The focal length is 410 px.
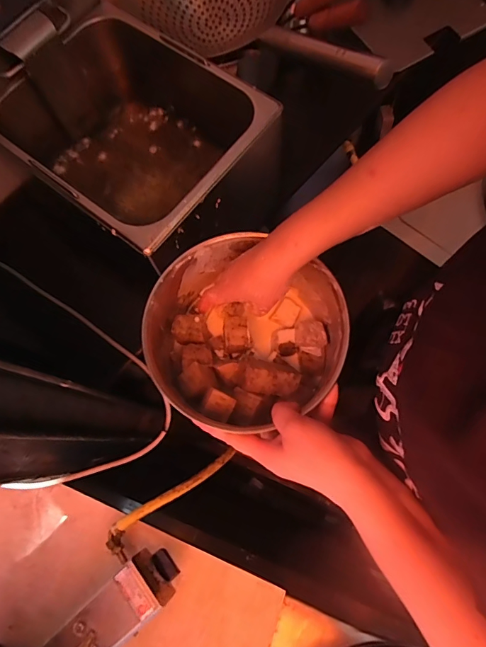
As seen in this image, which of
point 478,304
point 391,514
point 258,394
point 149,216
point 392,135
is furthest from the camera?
point 149,216

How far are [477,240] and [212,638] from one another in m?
0.730

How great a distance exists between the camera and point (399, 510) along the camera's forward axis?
30.7 centimetres

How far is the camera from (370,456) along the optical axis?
1.127 feet

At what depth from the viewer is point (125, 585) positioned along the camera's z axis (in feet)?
2.023

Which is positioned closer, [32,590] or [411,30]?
[32,590]

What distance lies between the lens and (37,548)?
28.41 inches

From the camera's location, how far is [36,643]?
2.232 feet

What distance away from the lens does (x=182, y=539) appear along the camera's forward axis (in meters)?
0.722

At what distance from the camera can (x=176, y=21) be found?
0.692 m

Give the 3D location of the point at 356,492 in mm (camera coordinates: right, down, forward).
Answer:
(88, 130, 313)

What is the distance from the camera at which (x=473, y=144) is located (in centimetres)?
31.1

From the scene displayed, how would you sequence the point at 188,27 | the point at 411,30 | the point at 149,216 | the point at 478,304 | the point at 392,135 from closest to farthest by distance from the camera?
the point at 478,304, the point at 392,135, the point at 149,216, the point at 188,27, the point at 411,30

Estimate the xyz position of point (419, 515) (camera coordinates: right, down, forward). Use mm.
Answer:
(137, 149, 314)

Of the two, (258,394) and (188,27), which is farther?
(188,27)

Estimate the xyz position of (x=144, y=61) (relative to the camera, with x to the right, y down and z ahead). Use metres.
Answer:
(-0.155, -0.410, 0.636)

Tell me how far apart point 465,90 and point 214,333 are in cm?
35.0

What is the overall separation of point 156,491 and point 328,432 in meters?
0.624

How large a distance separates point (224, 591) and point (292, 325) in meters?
0.498

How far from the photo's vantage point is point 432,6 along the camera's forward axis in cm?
87.1

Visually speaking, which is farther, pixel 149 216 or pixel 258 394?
pixel 149 216

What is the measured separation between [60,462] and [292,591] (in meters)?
0.450

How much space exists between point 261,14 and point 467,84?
517 millimetres
